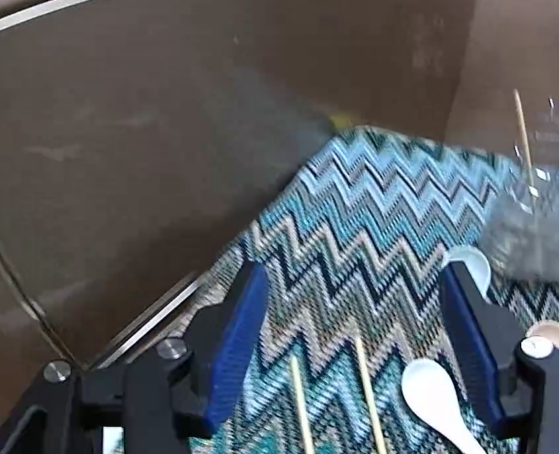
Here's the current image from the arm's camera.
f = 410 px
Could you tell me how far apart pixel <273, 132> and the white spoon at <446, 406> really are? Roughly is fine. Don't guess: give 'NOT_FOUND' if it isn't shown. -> around 33 cm
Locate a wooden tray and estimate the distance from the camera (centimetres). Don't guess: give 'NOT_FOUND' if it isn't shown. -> NOT_FOUND
